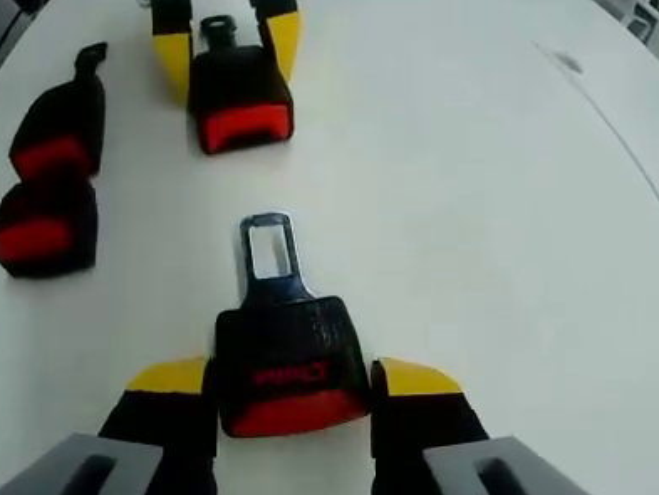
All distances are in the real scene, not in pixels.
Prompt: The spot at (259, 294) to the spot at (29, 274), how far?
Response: 10.9 centimeters

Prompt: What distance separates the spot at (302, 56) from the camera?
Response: 23.2 centimeters

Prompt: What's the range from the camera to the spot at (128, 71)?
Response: 21.6 centimeters

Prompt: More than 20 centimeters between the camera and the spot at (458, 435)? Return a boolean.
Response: false

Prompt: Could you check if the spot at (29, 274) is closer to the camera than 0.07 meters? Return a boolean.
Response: false

